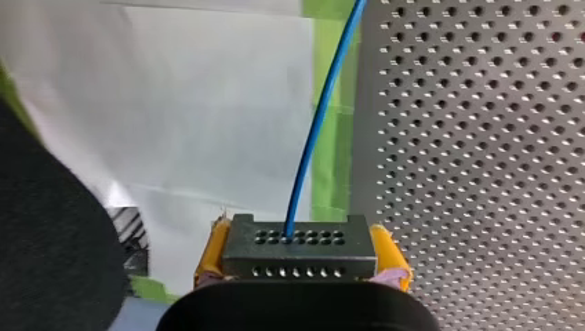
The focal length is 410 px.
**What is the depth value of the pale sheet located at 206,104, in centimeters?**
Relative to the camera, the pale sheet located at 206,104 sits at a depth of 45.7 centimeters.

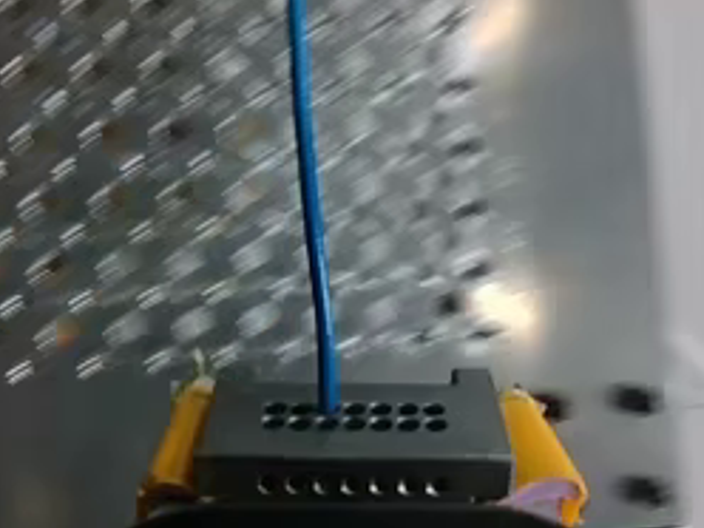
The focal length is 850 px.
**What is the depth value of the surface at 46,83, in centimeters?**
Relative to the camera, the surface at 46,83 sits at a depth of 25.5 centimeters.

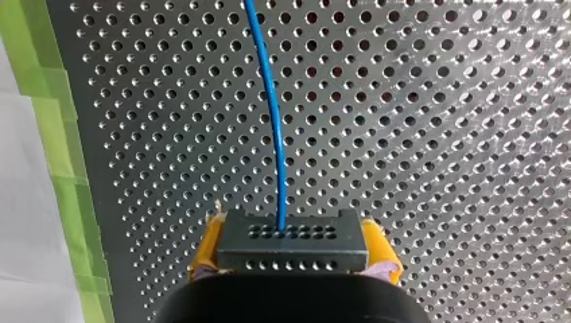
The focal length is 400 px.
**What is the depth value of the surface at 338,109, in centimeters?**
Relative to the camera, the surface at 338,109 sits at a depth of 33.6 centimeters.

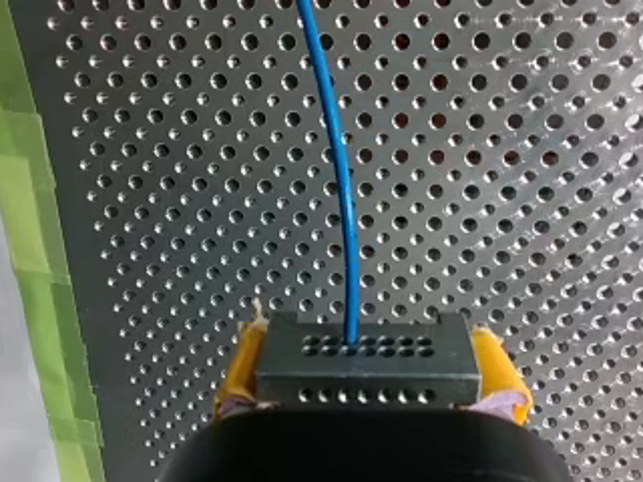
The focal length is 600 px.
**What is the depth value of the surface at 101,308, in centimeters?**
Relative to the camera, the surface at 101,308 sits at a depth of 42.4 centimeters.

